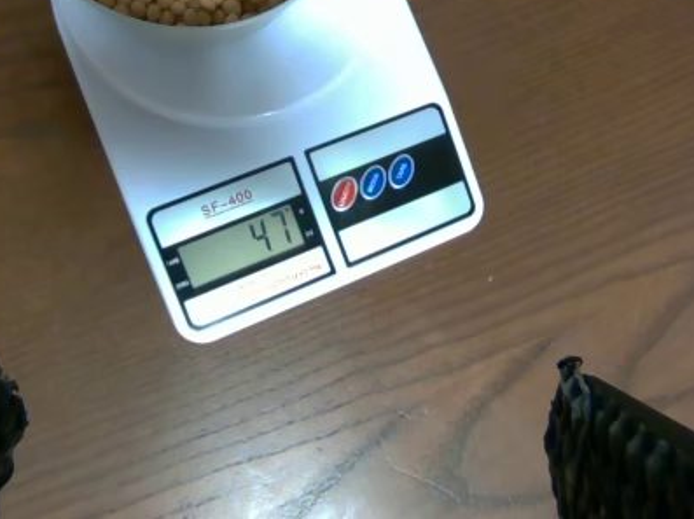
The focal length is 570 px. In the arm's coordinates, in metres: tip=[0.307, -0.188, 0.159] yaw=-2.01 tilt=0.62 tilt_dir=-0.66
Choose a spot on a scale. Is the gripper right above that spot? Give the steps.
Scale: pixel (275, 119)
Spot straight below the gripper: (232, 335)
Error right in the picture: about 0.014 m
Error up in the picture: about 0.090 m
Picture right, in the arm's axes = (cos(yaw), sin(yaw)) = (cos(-2.01), sin(-2.01)) = (-0.425, -0.905)
Picture up, in the arm's axes = (-sin(yaw), cos(yaw)) = (0.905, -0.425)
Move = error right * picture right + error up * picture up = 0.014 * (-0.425, -0.905) + 0.090 * (0.905, -0.425) = (0.075, -0.051) m
Target = tip + move = (0.307, -0.188) + (0.075, -0.051) = (0.382, -0.239) m
Length of the move = sqrt(0.075^2 + (-0.051)^2) = 0.091 m
Lined up (within 0.02 m)? 0.091 >= 0.02, so no
